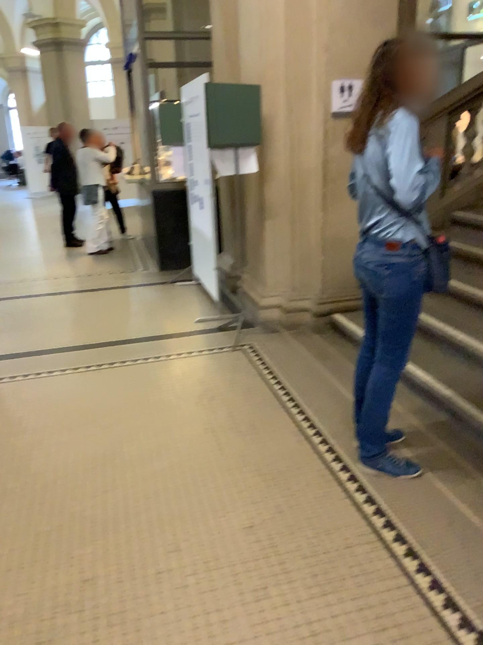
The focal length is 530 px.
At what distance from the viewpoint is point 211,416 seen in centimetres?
302

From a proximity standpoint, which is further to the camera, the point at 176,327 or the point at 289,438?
the point at 176,327

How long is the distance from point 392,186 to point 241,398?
167 cm

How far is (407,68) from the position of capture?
6.70ft

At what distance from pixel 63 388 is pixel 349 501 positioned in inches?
79.9

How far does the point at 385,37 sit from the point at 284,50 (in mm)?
701

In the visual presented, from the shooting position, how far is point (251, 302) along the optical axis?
4.48 metres

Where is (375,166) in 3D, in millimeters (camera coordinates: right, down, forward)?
(511, -595, 2047)

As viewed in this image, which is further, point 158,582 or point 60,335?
point 60,335

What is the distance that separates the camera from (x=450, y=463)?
98.0 inches

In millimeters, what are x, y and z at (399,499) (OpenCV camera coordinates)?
(671, 758, 2258)

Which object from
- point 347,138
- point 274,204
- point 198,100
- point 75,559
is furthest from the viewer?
point 274,204

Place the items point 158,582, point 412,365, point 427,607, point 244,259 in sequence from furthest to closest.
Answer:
point 244,259 > point 412,365 > point 158,582 > point 427,607

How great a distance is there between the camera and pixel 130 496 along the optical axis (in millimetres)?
2344

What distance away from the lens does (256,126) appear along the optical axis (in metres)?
3.84

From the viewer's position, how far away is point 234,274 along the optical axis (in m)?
4.71

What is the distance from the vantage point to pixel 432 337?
341 centimetres

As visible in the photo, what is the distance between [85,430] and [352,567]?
163 centimetres

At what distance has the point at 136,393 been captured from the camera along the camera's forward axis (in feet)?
10.9

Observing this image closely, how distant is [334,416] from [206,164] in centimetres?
213

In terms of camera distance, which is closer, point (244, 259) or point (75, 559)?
point (75, 559)

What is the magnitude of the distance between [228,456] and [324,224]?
2054 millimetres

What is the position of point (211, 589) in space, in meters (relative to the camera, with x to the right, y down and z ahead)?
(-0.11, 0.93, 1.84)
